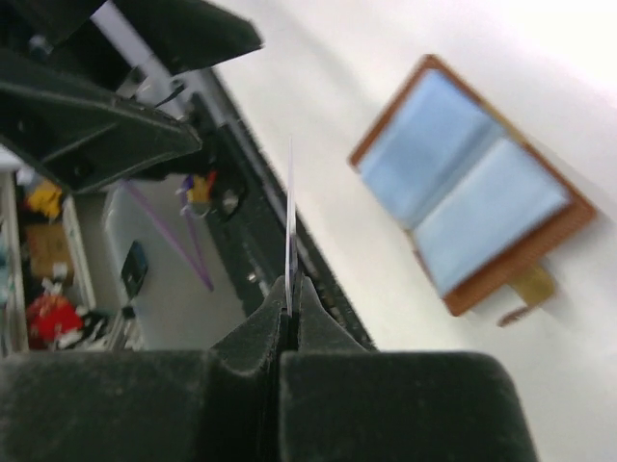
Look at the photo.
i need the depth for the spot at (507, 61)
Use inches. 9 inches
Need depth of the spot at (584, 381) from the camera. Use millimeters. 209 millimeters
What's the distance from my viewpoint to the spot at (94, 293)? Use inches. 82 inches
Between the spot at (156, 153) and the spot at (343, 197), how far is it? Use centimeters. 19 centimeters
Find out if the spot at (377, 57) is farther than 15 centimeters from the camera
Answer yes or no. yes
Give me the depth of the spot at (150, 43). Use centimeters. 22 centimeters
